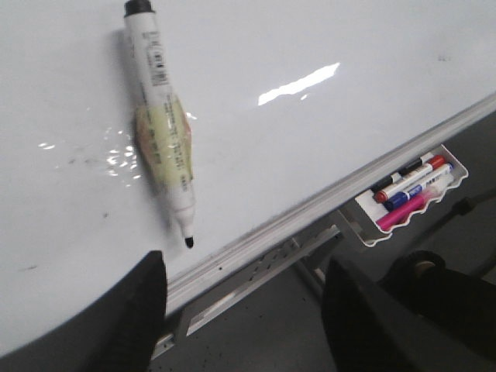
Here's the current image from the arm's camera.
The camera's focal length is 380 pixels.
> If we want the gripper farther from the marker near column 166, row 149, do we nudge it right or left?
Right.
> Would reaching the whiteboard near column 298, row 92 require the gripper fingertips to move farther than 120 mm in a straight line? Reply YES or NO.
YES.
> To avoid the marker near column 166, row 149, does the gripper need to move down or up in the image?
Down.
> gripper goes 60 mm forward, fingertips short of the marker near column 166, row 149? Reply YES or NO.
YES.
